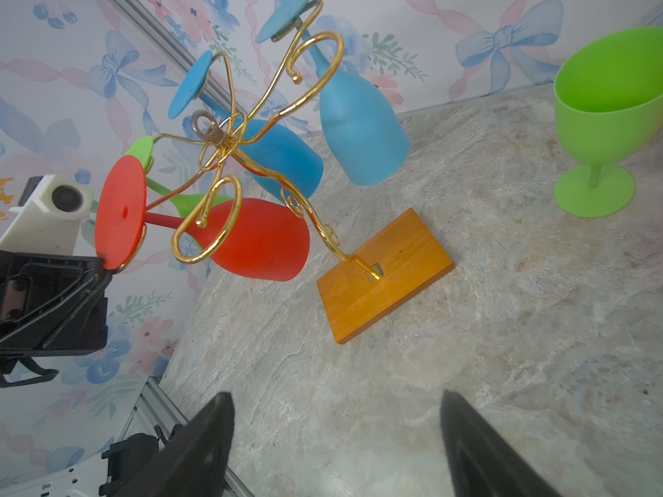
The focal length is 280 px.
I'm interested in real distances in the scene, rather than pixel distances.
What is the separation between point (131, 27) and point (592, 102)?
34.71 inches

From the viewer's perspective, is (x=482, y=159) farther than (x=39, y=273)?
Yes

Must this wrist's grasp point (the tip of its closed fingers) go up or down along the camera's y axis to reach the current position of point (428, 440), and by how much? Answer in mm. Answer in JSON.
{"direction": "down", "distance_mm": 170}

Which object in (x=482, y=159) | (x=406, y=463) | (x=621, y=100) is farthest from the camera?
(x=482, y=159)

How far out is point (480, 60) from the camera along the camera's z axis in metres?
0.47

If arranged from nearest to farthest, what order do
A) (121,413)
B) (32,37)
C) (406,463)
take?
(406,463) → (32,37) → (121,413)

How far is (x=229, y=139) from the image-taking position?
23.1 centimetres

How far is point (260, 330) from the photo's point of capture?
1.908 ft

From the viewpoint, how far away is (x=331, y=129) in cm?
28.9

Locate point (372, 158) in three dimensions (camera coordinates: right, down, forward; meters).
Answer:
(0.044, -0.091, 0.299)

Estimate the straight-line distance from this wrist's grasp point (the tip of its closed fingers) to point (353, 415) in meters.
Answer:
0.36

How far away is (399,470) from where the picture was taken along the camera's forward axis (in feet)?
1.13

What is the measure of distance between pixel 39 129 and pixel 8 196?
0.14 meters

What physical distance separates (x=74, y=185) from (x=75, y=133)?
485 mm

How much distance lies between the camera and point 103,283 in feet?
0.66

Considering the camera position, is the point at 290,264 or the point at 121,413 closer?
the point at 290,264

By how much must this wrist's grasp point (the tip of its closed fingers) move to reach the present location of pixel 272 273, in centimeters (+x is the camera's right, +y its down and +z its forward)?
(-6.1, -2.6, 19.3)

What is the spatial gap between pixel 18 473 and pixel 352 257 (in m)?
0.82

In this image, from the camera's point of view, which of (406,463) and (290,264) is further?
(406,463)

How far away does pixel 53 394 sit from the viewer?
61.3 centimetres

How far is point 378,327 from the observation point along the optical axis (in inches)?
17.12

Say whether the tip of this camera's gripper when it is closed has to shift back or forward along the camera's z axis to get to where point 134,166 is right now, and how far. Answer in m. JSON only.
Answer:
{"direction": "forward", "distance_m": 0.119}

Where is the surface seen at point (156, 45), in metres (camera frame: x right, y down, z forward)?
(-0.424, -0.464, 0.685)

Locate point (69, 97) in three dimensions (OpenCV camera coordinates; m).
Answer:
(-0.537, -0.292, 0.581)

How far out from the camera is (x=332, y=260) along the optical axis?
21.49 inches

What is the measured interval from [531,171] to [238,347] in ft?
2.00

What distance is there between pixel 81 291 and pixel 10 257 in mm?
69
